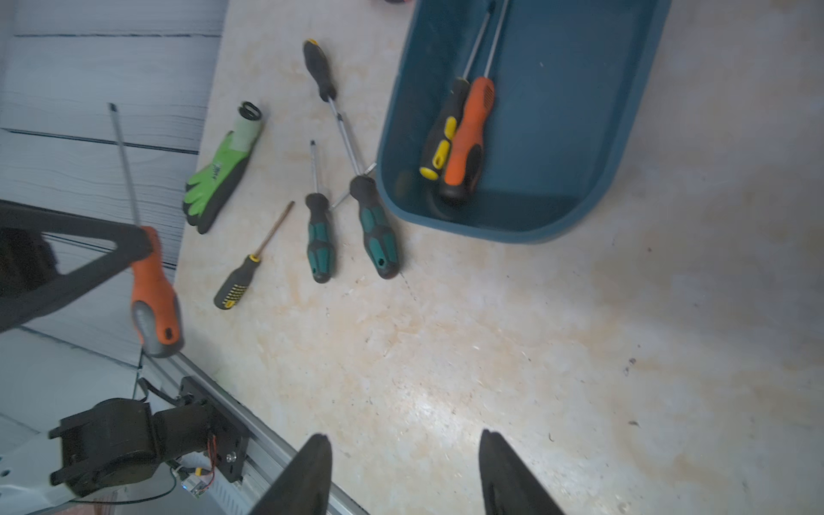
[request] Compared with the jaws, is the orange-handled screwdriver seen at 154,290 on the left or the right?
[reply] Confirmed: left.
